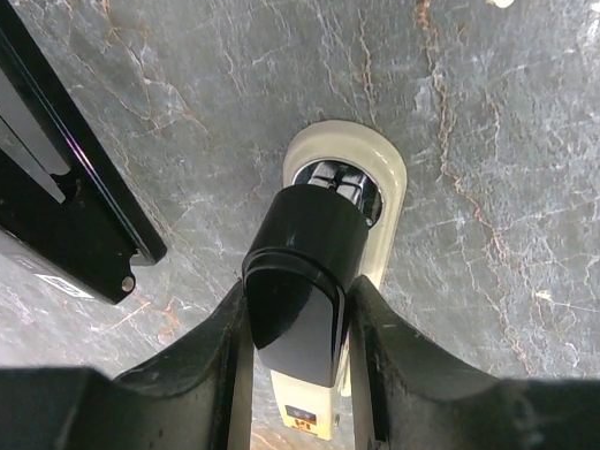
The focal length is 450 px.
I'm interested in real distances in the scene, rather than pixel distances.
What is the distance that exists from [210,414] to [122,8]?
10.8cm

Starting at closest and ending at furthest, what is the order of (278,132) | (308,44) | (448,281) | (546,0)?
1. (546,0)
2. (308,44)
3. (278,132)
4. (448,281)

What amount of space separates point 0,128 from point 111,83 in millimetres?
45

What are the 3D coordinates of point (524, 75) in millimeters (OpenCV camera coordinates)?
(51, -34, 100)

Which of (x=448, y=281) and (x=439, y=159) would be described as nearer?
(x=439, y=159)

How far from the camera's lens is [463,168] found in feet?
0.403

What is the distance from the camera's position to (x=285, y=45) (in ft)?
0.375

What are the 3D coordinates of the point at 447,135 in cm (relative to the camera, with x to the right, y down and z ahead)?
(3.9, -2.4, 11.7)

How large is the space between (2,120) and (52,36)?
37 millimetres

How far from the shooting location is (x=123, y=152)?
6.45 inches

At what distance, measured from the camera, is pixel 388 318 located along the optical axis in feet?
0.330

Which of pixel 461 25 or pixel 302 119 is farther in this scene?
pixel 302 119

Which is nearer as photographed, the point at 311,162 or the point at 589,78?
the point at 589,78

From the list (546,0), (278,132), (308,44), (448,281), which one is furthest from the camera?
(448,281)

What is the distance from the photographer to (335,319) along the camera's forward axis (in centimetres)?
11.5

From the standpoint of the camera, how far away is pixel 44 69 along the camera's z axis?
147 millimetres

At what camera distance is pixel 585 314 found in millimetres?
147

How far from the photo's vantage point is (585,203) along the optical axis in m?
0.118

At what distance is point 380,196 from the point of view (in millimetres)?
128

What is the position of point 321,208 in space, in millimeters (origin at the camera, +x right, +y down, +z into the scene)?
(6, -4, 115)

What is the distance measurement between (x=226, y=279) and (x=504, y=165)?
0.128 m

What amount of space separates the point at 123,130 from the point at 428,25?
0.348 ft

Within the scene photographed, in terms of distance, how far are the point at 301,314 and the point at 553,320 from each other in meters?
0.096
